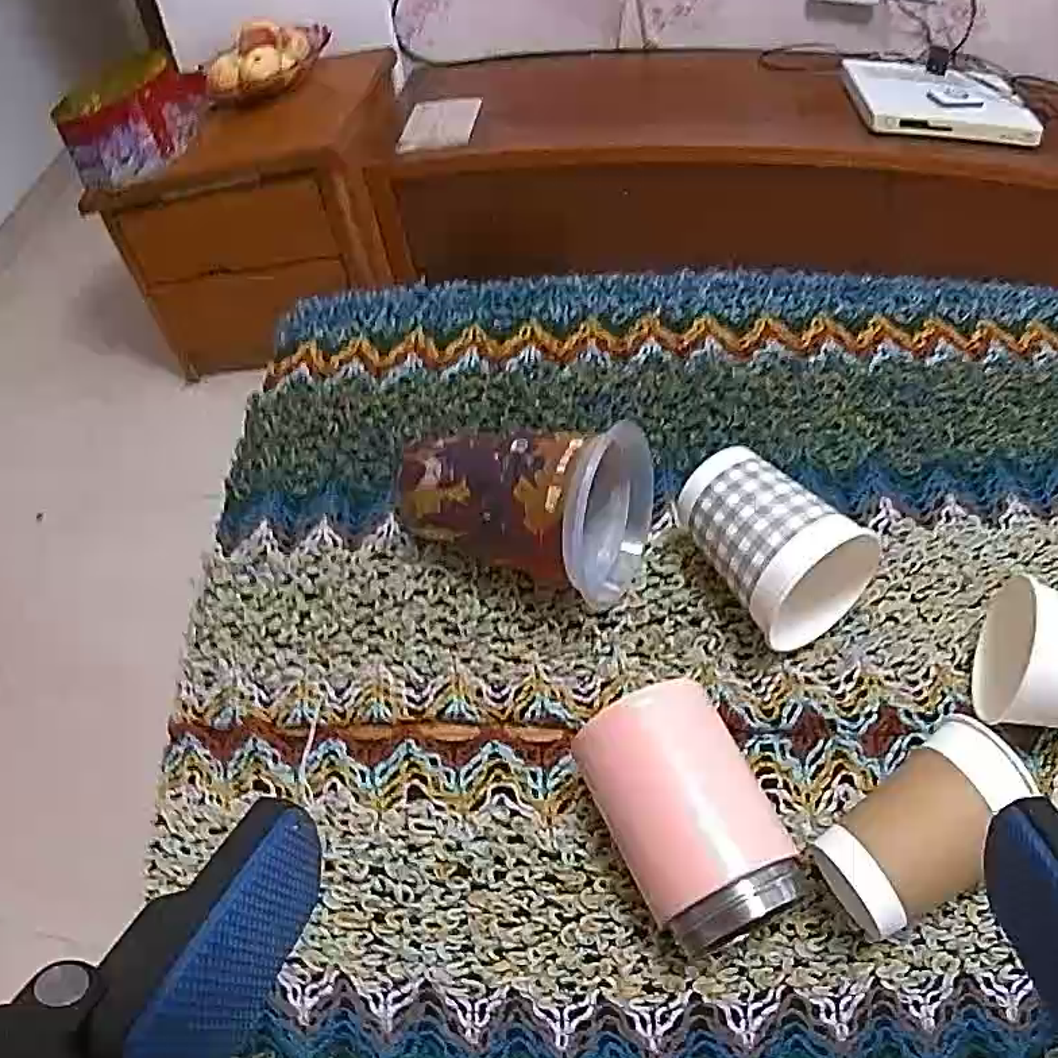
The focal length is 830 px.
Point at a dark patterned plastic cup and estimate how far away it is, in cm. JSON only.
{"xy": [524, 509], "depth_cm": 36.6}
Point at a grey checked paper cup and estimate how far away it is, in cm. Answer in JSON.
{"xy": [772, 545], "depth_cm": 35.7}
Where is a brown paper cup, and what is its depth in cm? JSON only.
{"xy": [918, 823], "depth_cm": 29.7}
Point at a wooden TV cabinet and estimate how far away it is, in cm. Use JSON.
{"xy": [776, 169], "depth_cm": 118.0}
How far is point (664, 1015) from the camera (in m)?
0.313
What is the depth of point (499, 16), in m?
1.279
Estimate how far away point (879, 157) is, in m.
1.153
